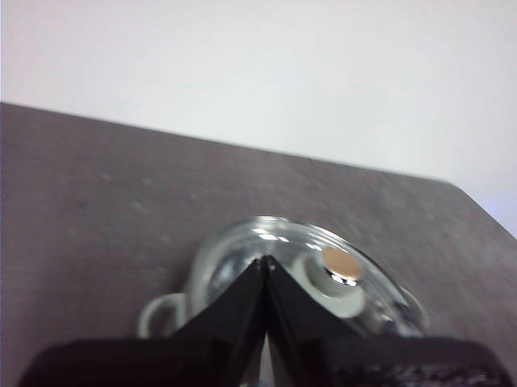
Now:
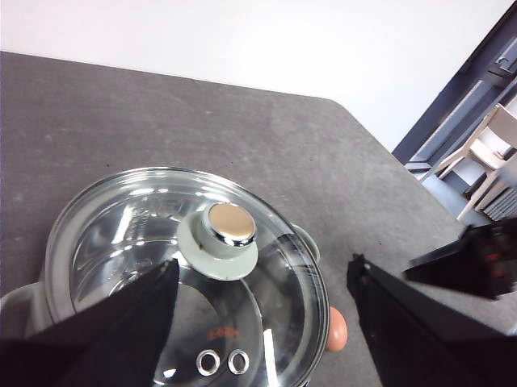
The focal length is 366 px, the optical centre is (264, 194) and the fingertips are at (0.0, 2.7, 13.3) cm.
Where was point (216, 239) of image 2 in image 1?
[327, 275]
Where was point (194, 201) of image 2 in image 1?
[306, 251]
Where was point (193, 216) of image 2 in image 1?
[308, 257]
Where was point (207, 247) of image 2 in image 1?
[318, 284]
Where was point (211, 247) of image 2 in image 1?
[321, 282]
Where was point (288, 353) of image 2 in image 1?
out of view
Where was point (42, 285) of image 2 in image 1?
[187, 295]
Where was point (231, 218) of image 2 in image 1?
[341, 260]
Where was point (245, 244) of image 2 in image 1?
[352, 286]
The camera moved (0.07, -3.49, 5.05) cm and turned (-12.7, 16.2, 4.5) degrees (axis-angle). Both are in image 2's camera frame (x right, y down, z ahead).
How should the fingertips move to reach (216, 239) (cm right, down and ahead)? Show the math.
Match in image 1: (327, 275)
Lens distortion: small
Corrected for the turn = (327, 275) rotated by (12.7, -16.2, -4.5) degrees = (225, 191)
Disparity in y = 191 - 239 = -48 px
Pixels from centre = 191 - 194 = -3 px
Depth = (focal length × move down - pixels from centre × move ahead) / disparity = (366 × (-3.49) - (-3) × 5.05) / (-48) = (-1277.34 - (-15.15)) / (-48) = -1262.19 / (-48) = 26.3 cm
Right of the camera = (x - centre x) × depth / focal length = (216 - 264) × 26.3 / 366 = -3.4 cm
Down from the camera = (y - centre y) × depth / focal length = (239 - 194) × 26.3 / 366 = 3.2 cm
Offset = (right, down, depth) - fingertips = (-3.4, 3.2, 26.3) - (0.0, 2.7, 13.3) = (-3.4, 0.5, 13.0) cm
Between the fingers? no
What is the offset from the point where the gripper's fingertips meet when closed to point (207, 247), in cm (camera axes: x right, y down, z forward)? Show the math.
Match in image 1: (318, 284)
Lens distortion: small
Corrected for the turn = (318, 284) rotated by (12.7, -16.2, -4.5) degrees = (217, 200)
Disparity in y = 200 - 247 = -47 px
Pixels from centre = 200 - 194 = 6 px
Depth = (focal length × move down - pixels from centre × move ahead) / disparity = (366 × (-3.49) - 6 × 5.05) / (-47) = (-1277.34 - 30.3) / (-47) = -1307.64 / (-47) = 27.8 cm
Right of the camera = (x - centre x) × depth / focal length = (207 - 264) × 27.8 / 366 = -4.3 cm
Down from the camera = (y - centre y) × depth / focal length = (247 - 194) × 27.8 / 366 = 4.0 cm
Offset = (right, down, depth) - fingertips = (-4.3, 4.0, 27.8) - (0.0, 2.7, 13.3) = (-4.3, 1.3, 14.5) cm
Between the fingers? no
